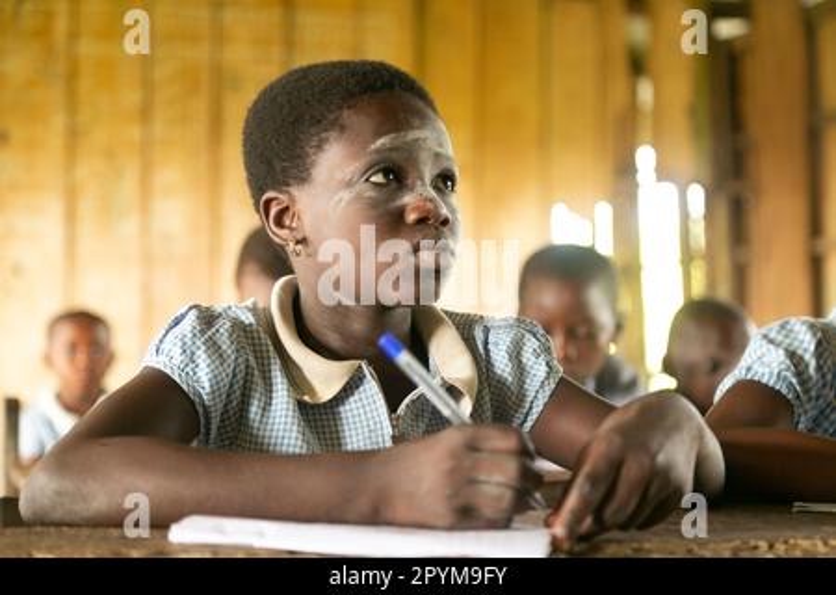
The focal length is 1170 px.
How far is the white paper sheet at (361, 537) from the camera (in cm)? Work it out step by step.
Edges: (168, 534), (551, 534)
Real size ≈ 21.1 cm
Apparent size = 551 - 168 = 383 px
Depth = focal length × real size / apparent size = 1170 × 21.1 / 383 = 64.5 cm
